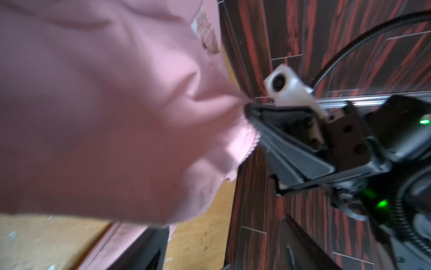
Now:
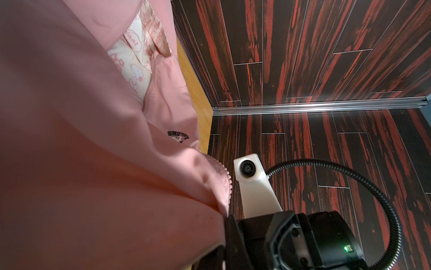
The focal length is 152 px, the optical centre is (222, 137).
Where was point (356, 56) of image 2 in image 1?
[418, 40]
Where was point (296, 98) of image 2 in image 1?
[339, 92]
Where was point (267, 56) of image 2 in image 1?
[307, 48]
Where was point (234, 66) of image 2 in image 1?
[272, 61]
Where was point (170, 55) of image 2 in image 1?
[217, 51]
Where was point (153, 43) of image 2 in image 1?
[203, 42]
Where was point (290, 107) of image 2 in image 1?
[331, 102]
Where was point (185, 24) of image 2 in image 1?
[227, 24]
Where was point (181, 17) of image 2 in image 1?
[224, 18]
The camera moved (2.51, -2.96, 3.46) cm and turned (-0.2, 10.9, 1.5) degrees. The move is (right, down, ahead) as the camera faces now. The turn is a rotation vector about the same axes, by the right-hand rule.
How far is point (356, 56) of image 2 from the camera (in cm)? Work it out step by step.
Match in image 1: (418, 40)
Lens distortion: small, but non-square pixels can throw off triangulation
Estimated depth: about 50.2 cm
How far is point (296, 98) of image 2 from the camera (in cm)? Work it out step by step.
Match in image 1: (339, 92)
Lens distortion: small
Without the rotation = (339, 92) rotated by (0.2, -10.9, -1.5) degrees = (297, 94)
Shift in y = 94 - 98 = -4 px, too small to triangulate
Estimated depth: about 72.6 cm
